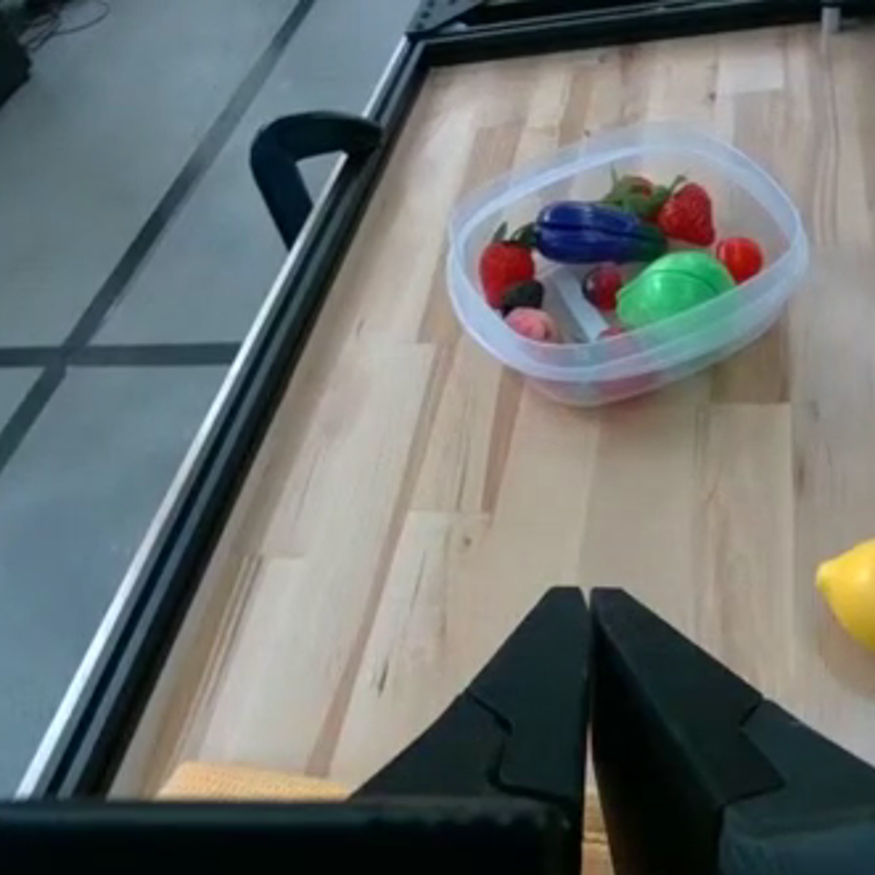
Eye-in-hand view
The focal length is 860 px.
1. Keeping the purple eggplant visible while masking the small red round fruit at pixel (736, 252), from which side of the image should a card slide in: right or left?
right
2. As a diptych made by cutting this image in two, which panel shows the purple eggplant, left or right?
right
